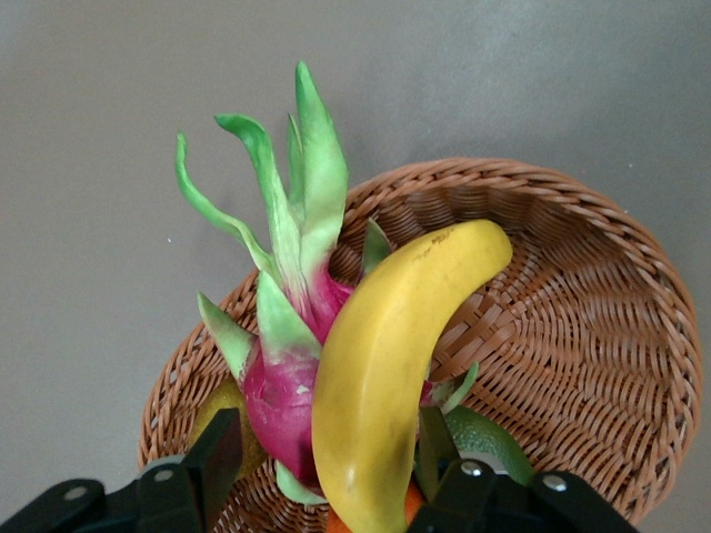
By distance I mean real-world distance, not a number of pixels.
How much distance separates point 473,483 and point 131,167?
30.2cm

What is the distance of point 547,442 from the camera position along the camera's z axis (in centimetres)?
27.5

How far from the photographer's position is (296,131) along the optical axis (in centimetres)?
18.9

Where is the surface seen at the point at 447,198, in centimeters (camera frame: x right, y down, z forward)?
(4.7, -3.7, 22.6)

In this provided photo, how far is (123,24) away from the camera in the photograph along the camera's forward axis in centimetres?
29.4

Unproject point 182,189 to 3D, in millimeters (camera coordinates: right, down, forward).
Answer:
(-88, -39, 214)

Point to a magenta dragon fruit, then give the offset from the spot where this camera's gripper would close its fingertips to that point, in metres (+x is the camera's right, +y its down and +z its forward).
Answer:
(283,389), offset (-0.020, -0.010, 0.012)

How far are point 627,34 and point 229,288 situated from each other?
304 millimetres

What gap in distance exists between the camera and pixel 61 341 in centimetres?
32.4

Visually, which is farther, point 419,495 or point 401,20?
point 401,20

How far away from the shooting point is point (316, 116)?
6.90 inches

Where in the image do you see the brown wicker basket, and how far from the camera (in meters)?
(600,334), 0.254 meters

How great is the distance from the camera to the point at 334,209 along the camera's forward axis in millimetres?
189

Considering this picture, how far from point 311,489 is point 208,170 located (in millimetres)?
217

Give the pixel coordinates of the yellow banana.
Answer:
[389, 356]

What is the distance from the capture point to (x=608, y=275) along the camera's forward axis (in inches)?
9.01

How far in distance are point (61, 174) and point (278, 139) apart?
164 mm

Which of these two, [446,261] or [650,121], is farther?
[650,121]

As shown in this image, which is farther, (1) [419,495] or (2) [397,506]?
(1) [419,495]

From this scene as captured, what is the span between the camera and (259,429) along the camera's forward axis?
0.188 meters
